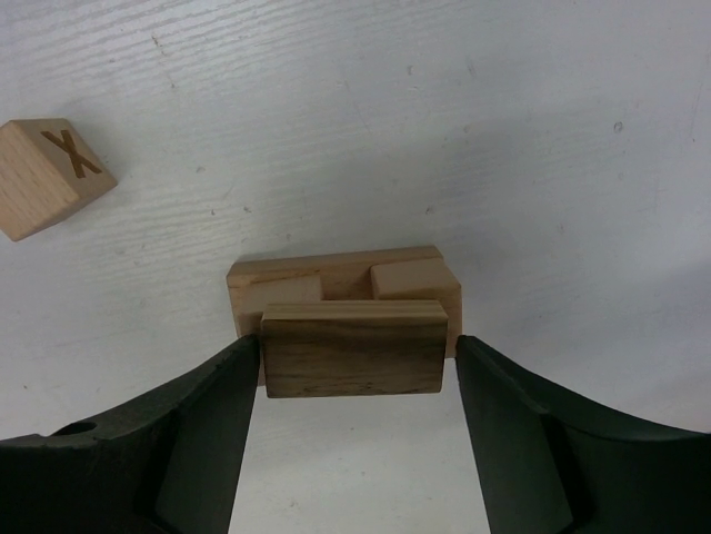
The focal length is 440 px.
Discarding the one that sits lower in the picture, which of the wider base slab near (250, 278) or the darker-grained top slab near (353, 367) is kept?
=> The wider base slab
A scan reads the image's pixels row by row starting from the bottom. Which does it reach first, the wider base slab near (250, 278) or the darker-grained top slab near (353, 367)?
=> The darker-grained top slab
